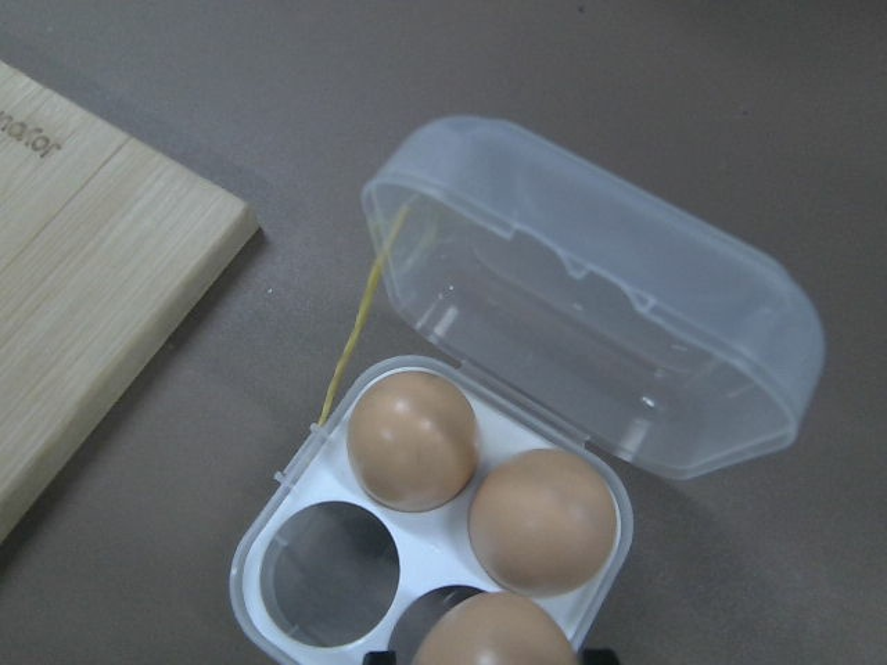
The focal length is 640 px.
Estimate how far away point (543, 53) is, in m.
0.313
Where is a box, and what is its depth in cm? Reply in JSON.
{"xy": [561, 245], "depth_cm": 11.7}
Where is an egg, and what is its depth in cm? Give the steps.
Position in the image: (543, 511)
Edge pixels: (469, 522), (616, 522)
Size in pixels = 616 - 469 = 147 px
Actual size ≈ 4.3 cm
Depth = focal length × actual size / size in pixels = 640 × 4.3 / 147 = 18.7 cm
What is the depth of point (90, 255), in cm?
25.3
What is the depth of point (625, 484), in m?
0.238
